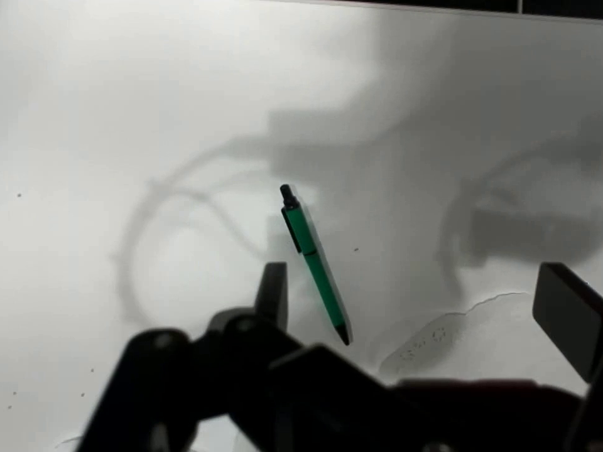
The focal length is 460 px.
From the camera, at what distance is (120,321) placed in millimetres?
376

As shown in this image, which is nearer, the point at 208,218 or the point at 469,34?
the point at 469,34

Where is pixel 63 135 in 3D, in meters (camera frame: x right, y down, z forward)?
(-0.163, -0.062, 0.326)

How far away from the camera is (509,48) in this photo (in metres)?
0.30

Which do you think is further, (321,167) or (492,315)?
(492,315)

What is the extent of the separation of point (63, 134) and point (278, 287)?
258mm

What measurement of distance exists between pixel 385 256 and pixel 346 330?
2.80 inches

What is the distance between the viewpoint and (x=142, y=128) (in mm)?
324

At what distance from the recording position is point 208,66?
0.31 m

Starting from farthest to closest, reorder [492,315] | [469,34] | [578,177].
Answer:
[492,315]
[578,177]
[469,34]

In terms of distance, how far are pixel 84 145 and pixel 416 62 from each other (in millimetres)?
235

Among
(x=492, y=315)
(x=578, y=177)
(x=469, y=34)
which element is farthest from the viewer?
(x=492, y=315)

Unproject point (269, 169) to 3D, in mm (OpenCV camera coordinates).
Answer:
(-23, -41, 333)

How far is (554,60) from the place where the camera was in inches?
12.06

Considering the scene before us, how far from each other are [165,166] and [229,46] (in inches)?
3.71

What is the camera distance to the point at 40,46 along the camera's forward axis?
30.6 centimetres

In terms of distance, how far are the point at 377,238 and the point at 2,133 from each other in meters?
0.27

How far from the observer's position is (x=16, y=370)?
0.39m

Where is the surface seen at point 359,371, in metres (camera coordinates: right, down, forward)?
(0.012, 0.029, 0.091)

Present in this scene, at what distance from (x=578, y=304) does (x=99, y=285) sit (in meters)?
0.34

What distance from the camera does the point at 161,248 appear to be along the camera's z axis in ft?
1.16

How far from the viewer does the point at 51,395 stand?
40.1 centimetres
